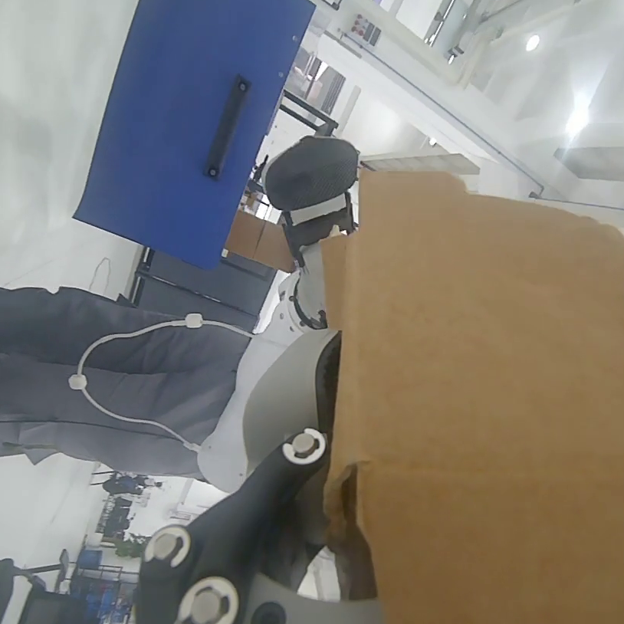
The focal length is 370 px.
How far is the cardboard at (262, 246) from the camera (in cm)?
74.9
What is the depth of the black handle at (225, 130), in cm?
49.0
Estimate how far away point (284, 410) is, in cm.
9.8
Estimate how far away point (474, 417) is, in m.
0.07
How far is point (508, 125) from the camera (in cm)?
526.9
